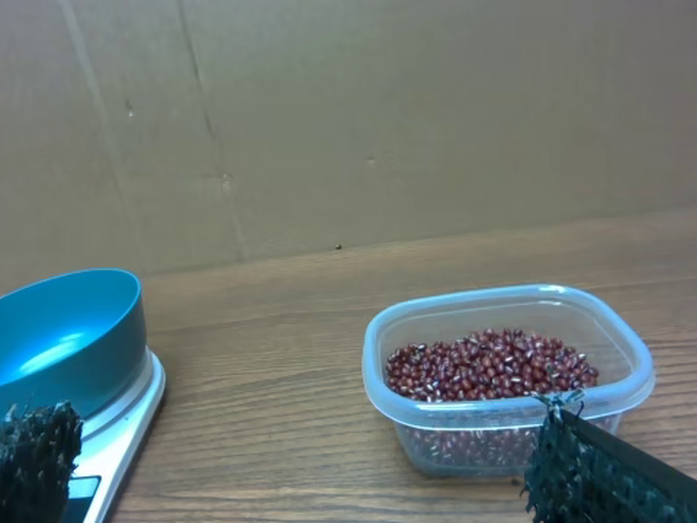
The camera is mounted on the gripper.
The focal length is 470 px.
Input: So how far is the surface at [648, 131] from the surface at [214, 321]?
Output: 54.3 cm
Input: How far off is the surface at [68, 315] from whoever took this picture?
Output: 42.0 cm
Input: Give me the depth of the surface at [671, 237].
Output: 53.1 cm
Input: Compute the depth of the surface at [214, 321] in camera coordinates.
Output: 51.0 cm
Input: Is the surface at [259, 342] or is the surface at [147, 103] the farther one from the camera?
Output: the surface at [147, 103]
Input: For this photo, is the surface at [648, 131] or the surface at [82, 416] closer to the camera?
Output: the surface at [82, 416]
